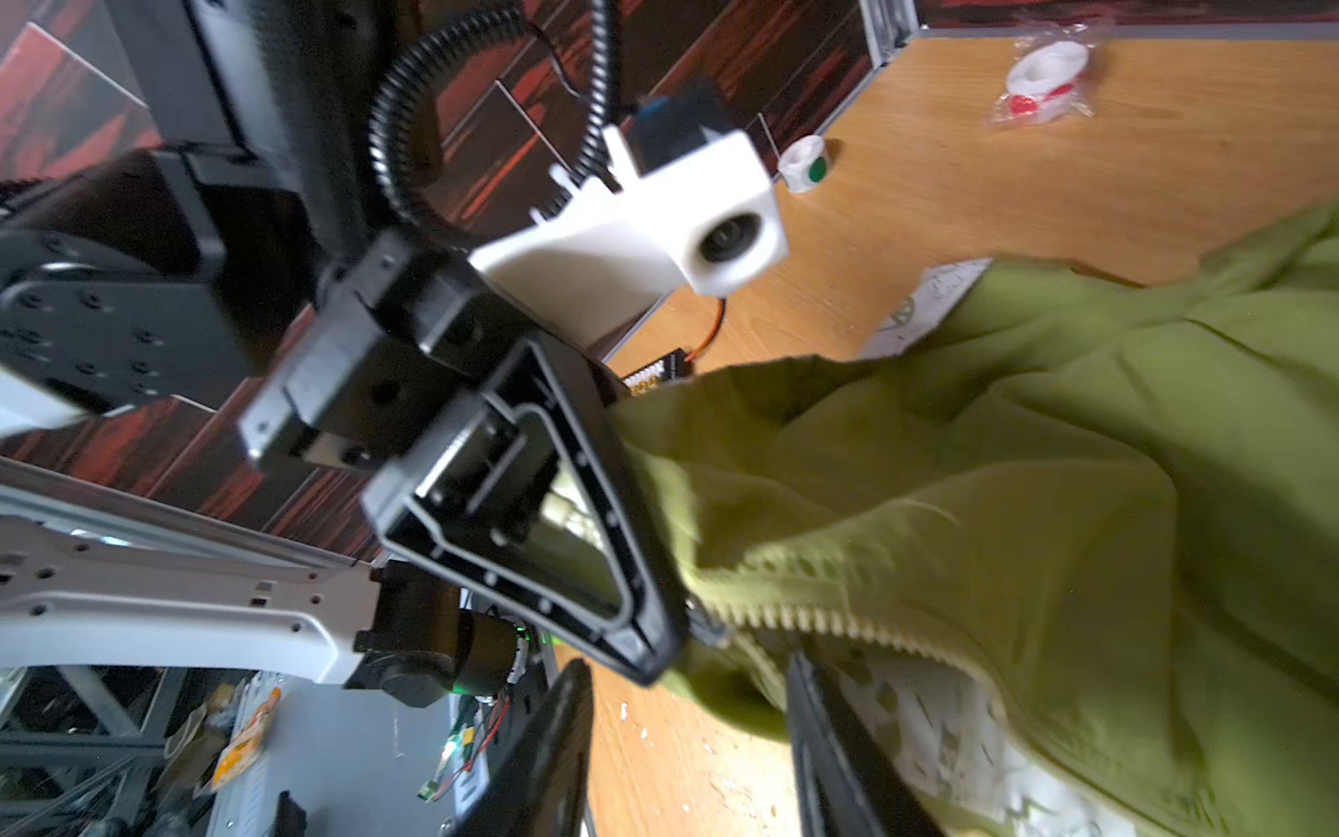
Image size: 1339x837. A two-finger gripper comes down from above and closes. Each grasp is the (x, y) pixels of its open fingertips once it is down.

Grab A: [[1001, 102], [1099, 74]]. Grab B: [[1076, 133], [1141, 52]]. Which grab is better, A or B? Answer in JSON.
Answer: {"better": "A", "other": "misses"}

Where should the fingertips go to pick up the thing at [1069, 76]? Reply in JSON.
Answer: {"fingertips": [[995, 112], [1105, 74]]}

